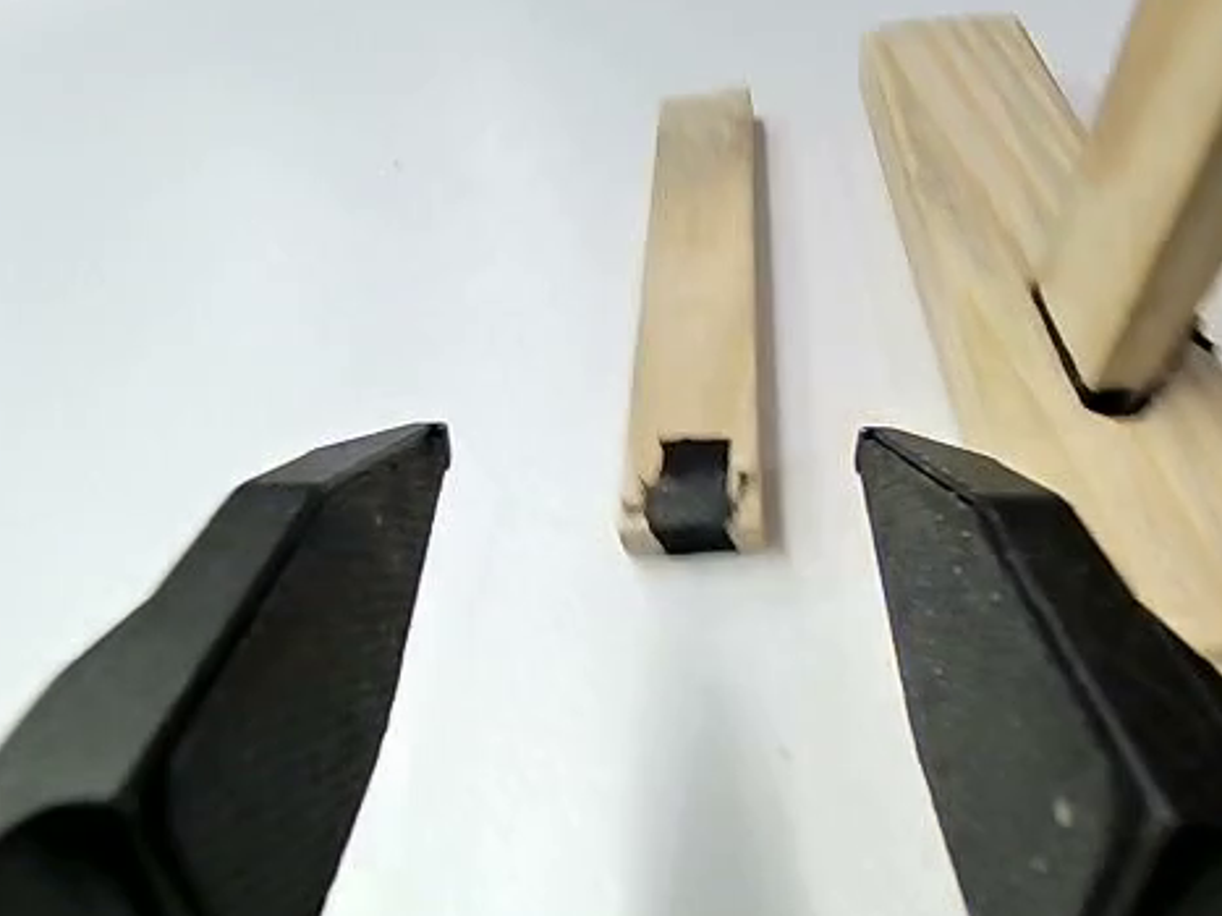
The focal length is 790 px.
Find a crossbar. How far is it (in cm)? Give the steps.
Location: (699, 312)
Edges: (639, 322), (765, 321)
Size in the image = √((765 − 639)² + (322 − 321)²) = 126 px
Actual size ≈ 2.6 cm
Depth = focal length × actual size / size in the image = 790 × 2.6 / 126 = 16.3 cm
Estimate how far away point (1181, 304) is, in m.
0.108
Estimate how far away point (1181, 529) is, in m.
0.109
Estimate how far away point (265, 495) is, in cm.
7.1
